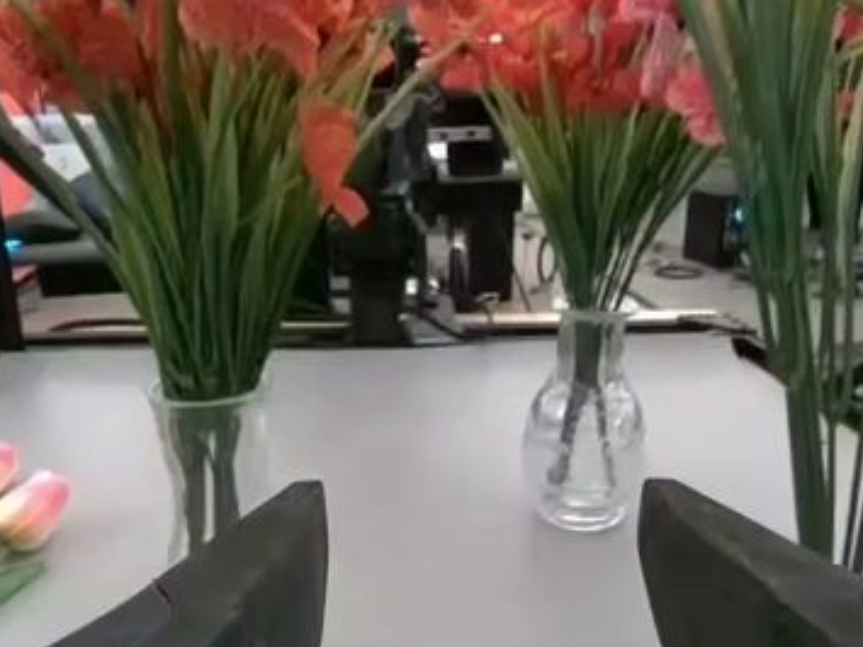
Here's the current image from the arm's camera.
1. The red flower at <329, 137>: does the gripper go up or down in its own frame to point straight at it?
Move the gripper up.
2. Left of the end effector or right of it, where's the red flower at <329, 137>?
Should be left.
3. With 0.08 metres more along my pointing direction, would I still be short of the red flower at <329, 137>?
yep
